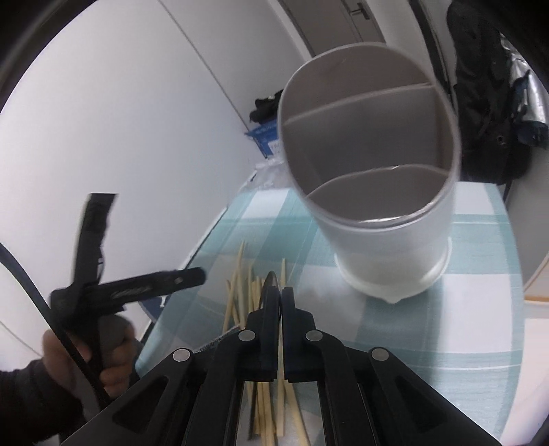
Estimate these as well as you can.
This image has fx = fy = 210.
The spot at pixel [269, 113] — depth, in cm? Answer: 107.9 cm
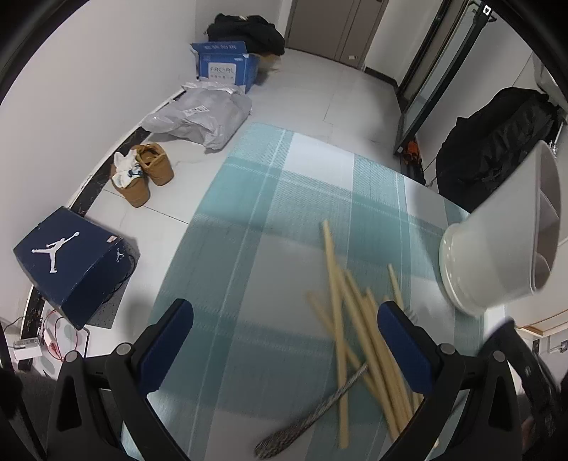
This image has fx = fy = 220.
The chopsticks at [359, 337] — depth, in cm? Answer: 15.2 cm
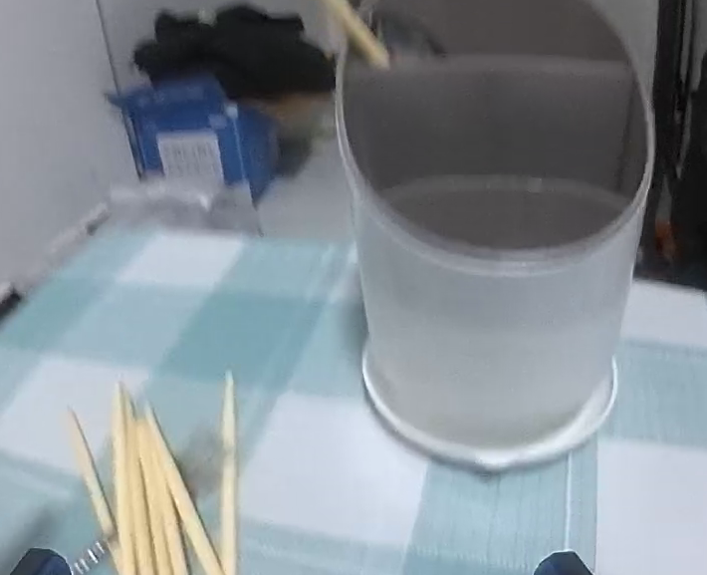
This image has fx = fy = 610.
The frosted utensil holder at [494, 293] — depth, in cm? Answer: 19.1 cm
